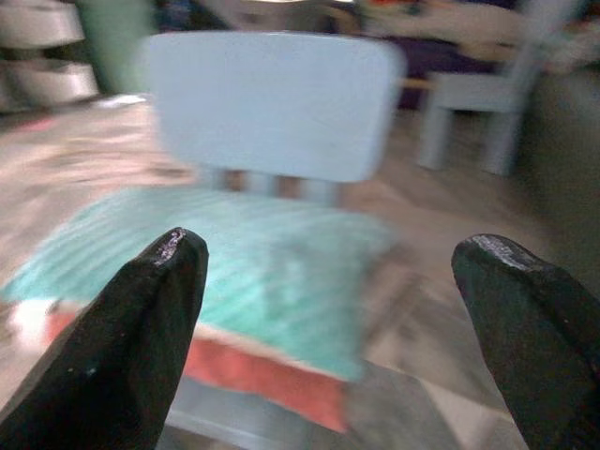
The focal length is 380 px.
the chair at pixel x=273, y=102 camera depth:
53.7 cm.
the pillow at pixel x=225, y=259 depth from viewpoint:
42.3 cm.
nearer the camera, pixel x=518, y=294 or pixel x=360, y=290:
Pixel x=518, y=294.
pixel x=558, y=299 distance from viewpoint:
6.8 cm.
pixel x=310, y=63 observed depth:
50.3 cm.
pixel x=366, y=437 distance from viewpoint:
75.4 cm.
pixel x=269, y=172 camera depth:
58.4 cm.
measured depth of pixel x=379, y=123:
50.9 cm.
